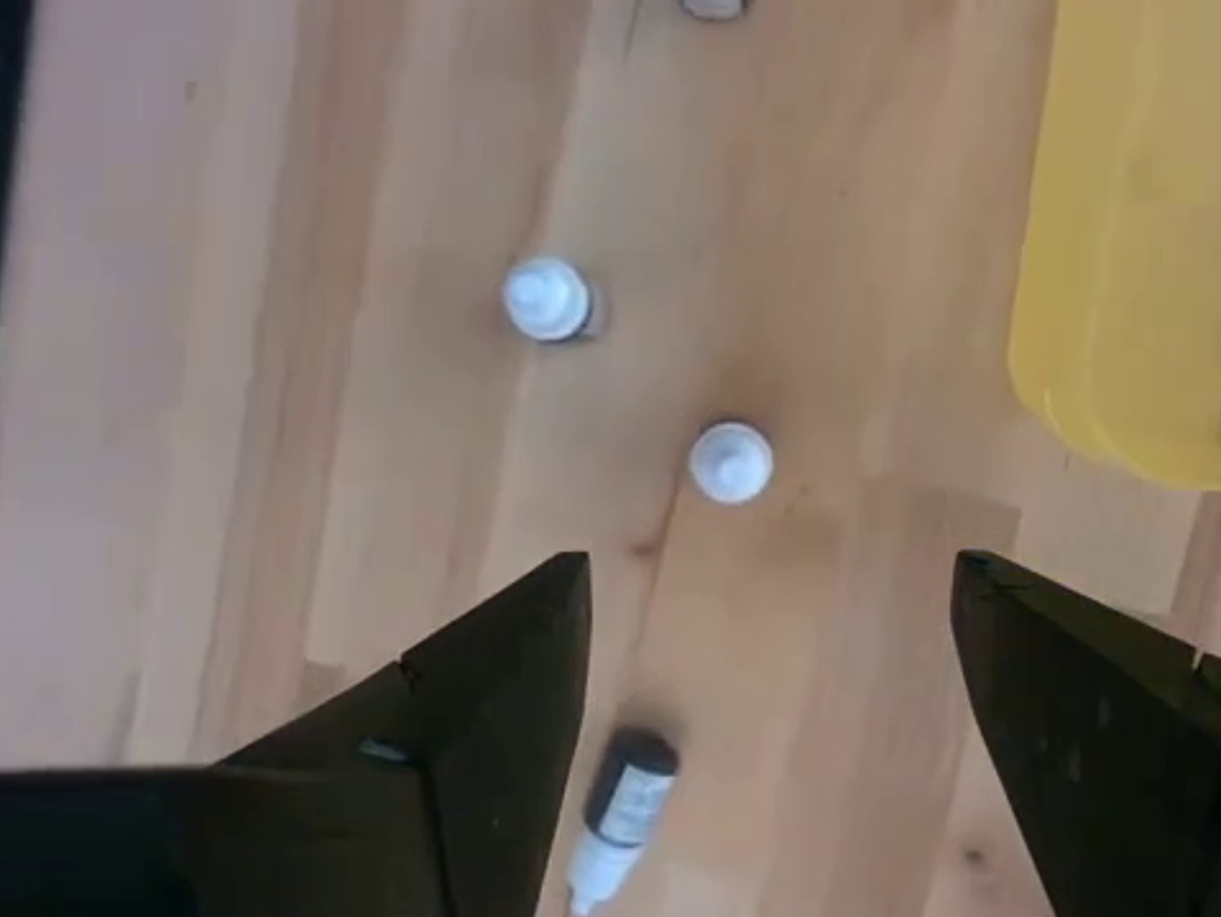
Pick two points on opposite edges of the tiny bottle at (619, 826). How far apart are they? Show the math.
True size ≈ 1.7 cm
Endpoints: (585, 812), (646, 837)
Size in pixels = sqrt((646 - 585)^2 + (837 - 812)^2) = 66 px
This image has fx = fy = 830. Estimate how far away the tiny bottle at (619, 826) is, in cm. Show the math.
Depth = focal length * true size / size in pixels = 830 * 1.7 / 66 = 21.4 cm
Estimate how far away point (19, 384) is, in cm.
21.9
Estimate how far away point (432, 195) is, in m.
0.21
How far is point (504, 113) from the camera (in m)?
0.21
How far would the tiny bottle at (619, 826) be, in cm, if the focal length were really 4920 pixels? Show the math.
Depth = focal length * true size / size in pixels = 4920 * 1.7 / 66 = 126.7 cm
